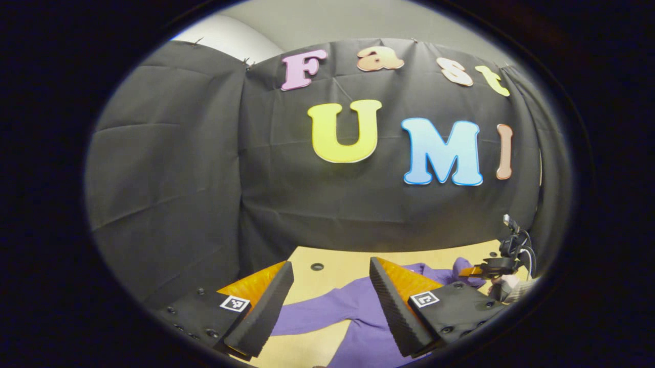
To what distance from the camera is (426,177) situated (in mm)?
642

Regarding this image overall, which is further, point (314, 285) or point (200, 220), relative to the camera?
point (200, 220)

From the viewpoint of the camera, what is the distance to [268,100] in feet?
2.919

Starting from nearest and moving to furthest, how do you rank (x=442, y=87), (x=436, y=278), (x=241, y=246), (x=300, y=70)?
(x=436, y=278) < (x=442, y=87) < (x=300, y=70) < (x=241, y=246)

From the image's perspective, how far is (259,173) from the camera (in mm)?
942

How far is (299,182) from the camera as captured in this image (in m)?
0.856

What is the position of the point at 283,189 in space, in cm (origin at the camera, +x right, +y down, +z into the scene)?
(-24.6, 1.8, 89.0)

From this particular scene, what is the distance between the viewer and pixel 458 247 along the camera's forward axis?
2.103 feet

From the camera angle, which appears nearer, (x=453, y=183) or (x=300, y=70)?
(x=453, y=183)

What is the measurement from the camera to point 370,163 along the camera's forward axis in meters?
0.733

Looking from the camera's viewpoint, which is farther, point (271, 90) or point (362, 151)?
point (271, 90)

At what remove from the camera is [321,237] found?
0.822m

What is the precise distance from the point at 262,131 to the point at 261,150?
13.7 centimetres

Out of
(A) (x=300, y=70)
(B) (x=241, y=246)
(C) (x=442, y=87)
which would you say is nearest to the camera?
(C) (x=442, y=87)

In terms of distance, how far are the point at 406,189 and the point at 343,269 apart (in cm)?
48.3

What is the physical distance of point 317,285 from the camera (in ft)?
1.660

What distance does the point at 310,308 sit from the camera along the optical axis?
15.18 inches

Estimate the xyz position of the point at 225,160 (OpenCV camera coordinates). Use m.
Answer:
(-0.654, -0.192, 0.889)

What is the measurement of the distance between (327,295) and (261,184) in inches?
30.57

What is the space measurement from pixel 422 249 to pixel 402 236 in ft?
0.539

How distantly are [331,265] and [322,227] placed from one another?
23.3 centimetres

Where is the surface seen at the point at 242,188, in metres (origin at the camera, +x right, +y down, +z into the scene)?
(-0.576, 0.009, 0.998)

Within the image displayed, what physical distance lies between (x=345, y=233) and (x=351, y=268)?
0.668 ft
